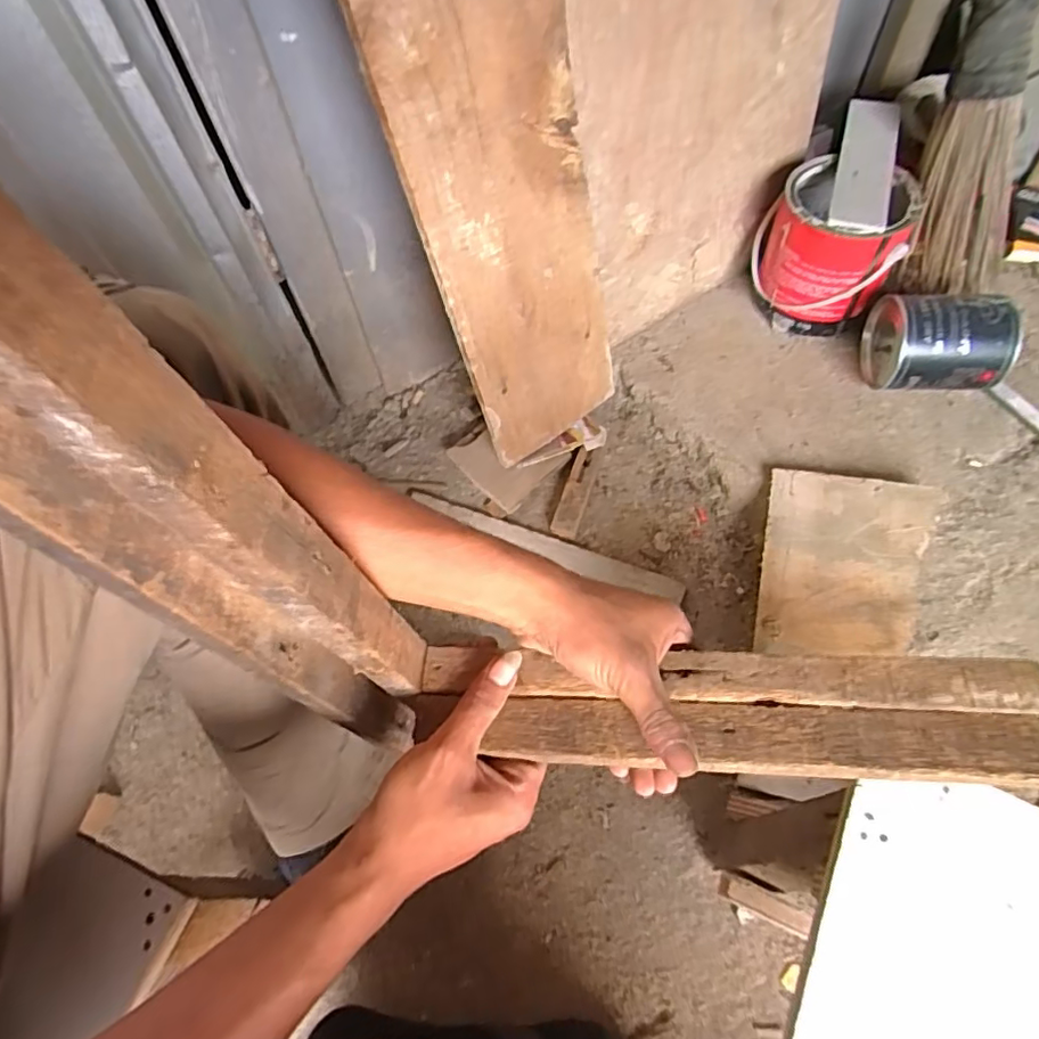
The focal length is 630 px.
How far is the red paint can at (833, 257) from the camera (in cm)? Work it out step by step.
Opposite edges: (834, 153), (834, 335)
True size ~ 23.2 cm
Apparent size = 335 - 153 = 182 px
Depth = focal length * true size / apparent size = 630 * 23.2 / 182 = 80.3 cm
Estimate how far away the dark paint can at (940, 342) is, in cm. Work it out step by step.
Opposite edges: (859, 342), (1022, 342)
True size ~ 19.7 cm
Apparent size = 1022 - 859 = 163 px
Depth = focal length * true size / apparent size = 630 * 19.7 / 163 = 76.1 cm
